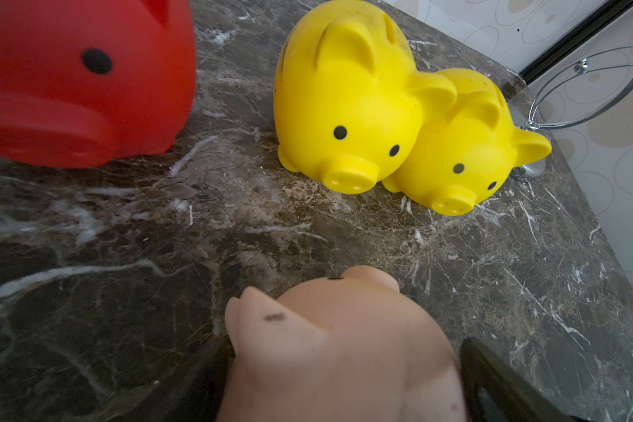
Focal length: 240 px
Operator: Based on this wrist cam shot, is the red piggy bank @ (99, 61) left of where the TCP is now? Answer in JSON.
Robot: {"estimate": true}
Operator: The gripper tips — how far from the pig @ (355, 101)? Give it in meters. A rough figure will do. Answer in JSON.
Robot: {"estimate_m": 0.11}
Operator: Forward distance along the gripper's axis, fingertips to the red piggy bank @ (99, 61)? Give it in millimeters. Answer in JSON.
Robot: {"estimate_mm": 33}
